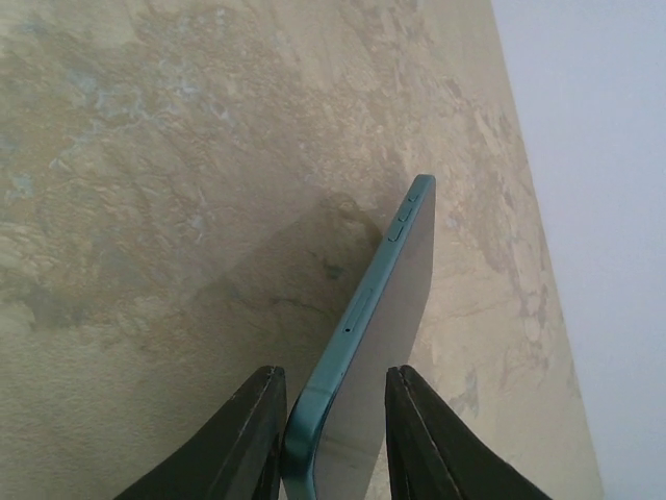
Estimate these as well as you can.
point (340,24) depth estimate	0.19 metres.
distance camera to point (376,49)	0.21 metres.
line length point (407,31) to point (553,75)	0.19 metres.
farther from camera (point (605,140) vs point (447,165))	Point (605,140).
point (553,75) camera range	0.36 metres.
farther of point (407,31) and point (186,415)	Point (407,31).
